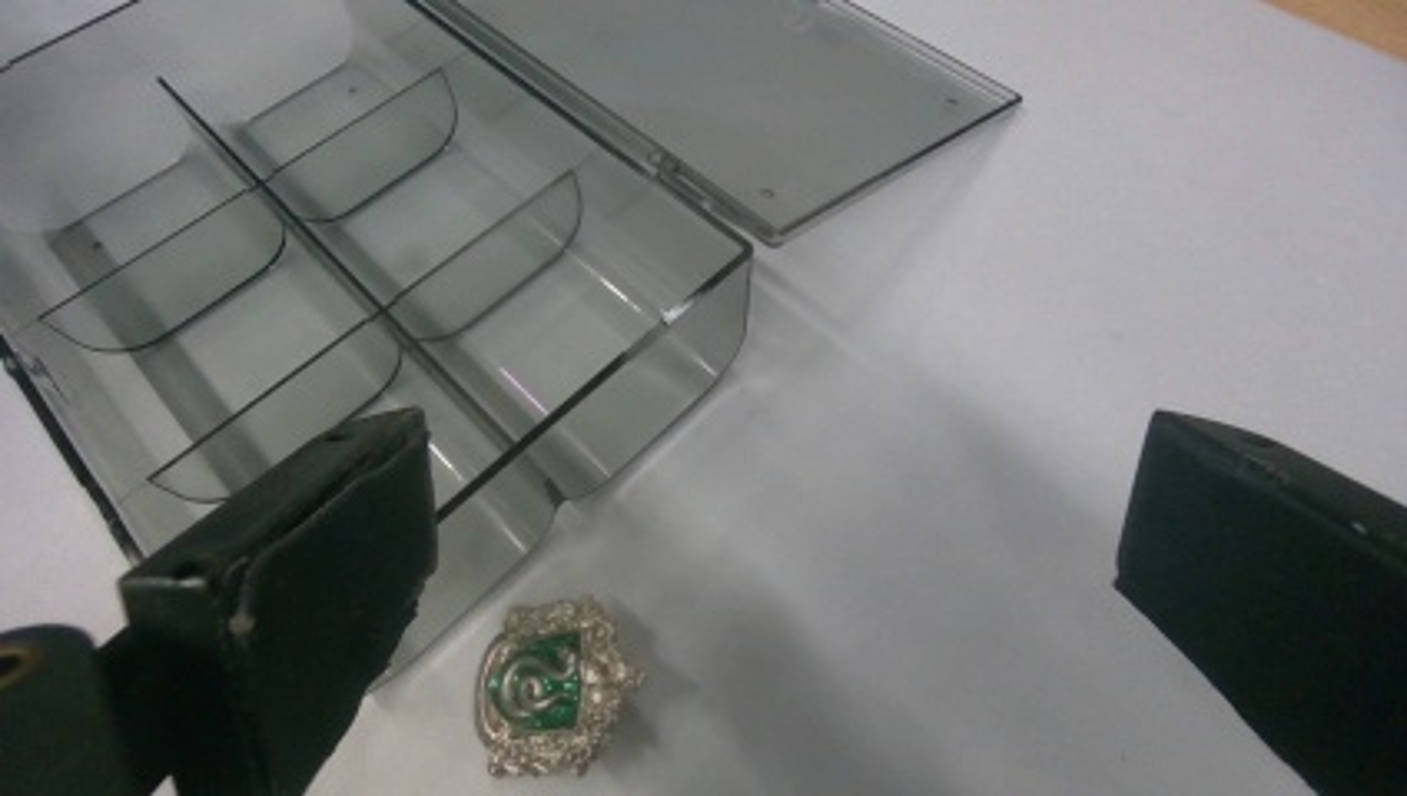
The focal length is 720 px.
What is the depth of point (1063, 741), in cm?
14.5
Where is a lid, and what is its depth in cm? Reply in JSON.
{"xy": [774, 101], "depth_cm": 23.0}
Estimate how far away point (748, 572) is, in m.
0.163
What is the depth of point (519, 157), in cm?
20.9
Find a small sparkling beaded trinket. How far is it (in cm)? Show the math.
Location: (559, 678)
Opposite edges: (479, 686), (638, 686)
Size in pixels = 638 − 479 = 159 px
Physical size ≈ 3.4 cm
Distance from the camera = focal length × physical size / size in pixels = 720 × 3.4 / 159 = 15.4 cm
